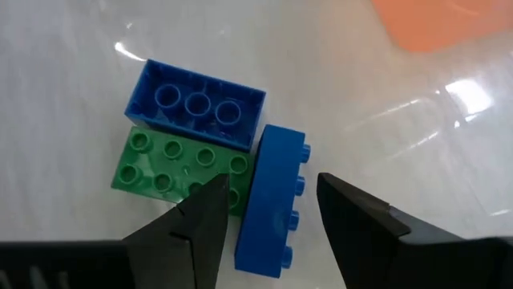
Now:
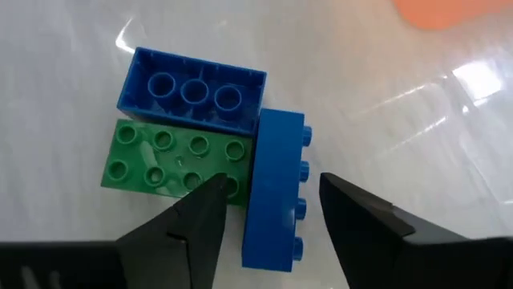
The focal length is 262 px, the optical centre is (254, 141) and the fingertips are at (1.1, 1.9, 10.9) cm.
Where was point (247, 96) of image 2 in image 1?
[246, 112]
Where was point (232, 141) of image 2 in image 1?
[237, 156]
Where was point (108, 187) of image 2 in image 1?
[119, 189]
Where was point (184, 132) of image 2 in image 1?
[192, 143]
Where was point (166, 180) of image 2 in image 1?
[173, 187]
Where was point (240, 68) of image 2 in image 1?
[241, 86]
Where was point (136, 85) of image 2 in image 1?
[144, 94]
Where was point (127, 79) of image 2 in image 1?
[135, 89]
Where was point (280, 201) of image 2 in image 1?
[276, 212]
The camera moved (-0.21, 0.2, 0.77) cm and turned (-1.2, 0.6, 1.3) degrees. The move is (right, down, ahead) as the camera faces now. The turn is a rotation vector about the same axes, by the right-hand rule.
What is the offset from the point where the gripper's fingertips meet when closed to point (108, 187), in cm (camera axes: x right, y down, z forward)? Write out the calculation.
Match in image 1: (119, 189)
Lens distortion: small
Without the rotation = (119, 189) rotated by (1.2, -0.6, -1.3) degrees = (117, 187)
Disparity in x = 117 - 108 = 9 px, too small to triangulate
Depth by eye ≈ 11.6 cm
Right of the camera = (x - centre x) * depth / focal length = (108 - 254) * 11.6 / 262 = -6.5 cm
Down from the camera = (y - centre y) * depth / focal length = (187 - 141) * 11.6 / 262 = 2.0 cm
Offset = (right, down, depth) - fingertips = (-6.5, 2.0, 11.6) - (1.1, 1.9, 10.9) = (-7.6, 0.1, 0.7) cm
Would closing now pinch that exact spot? no
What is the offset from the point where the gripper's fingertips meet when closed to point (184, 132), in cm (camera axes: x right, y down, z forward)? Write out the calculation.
Match in image 1: (192, 143)
Lens distortion: small
Without the rotation = (192, 143) rotated by (1.2, -0.6, -1.3) degrees = (189, 139)
Disparity in y = 139 - 132 = 7 px, too small to triangulate
Depth by eye ≈ 12.4 cm
Right of the camera = (x - centre x) * depth / focal length = (184 - 254) * 12.4 / 262 = -3.3 cm
Down from the camera = (y - centre y) * depth / focal length = (132 - 141) * 12.4 / 262 = -0.4 cm
Offset = (right, down, depth) - fingertips = (-3.3, -0.4, 12.4) - (1.1, 1.9, 10.9) = (-4.4, -2.3, 1.5) cm
Would closing now pinch that exact spot? no
